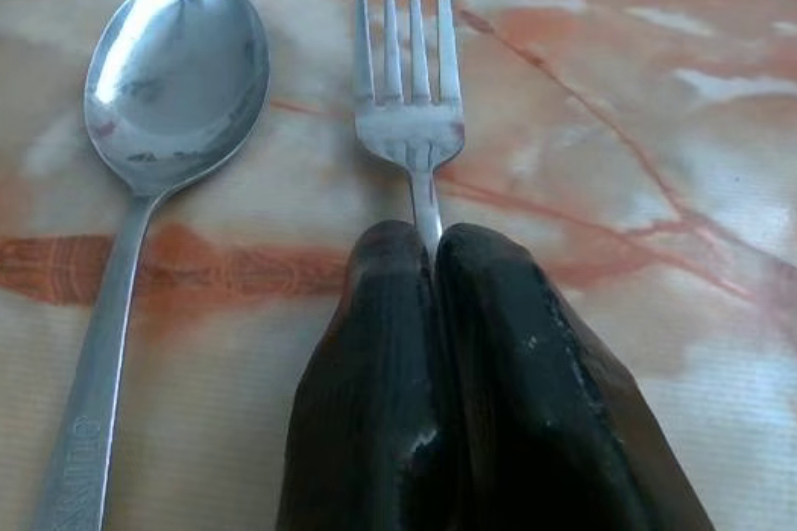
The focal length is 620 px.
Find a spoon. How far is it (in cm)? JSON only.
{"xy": [179, 64], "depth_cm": 12.7}
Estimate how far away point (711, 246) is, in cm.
11.8
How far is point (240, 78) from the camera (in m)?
0.132
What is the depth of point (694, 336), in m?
0.106
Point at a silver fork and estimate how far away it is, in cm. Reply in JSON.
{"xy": [416, 132], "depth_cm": 13.4}
